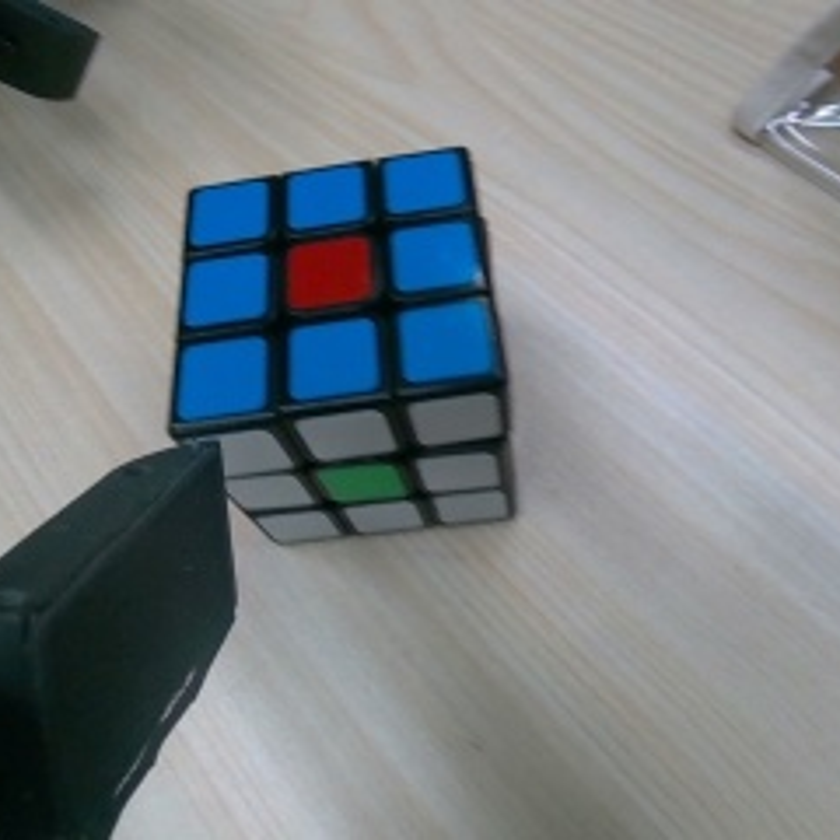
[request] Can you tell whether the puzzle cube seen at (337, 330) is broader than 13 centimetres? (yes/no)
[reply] No.
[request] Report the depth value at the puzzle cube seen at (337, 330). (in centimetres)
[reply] 12.8
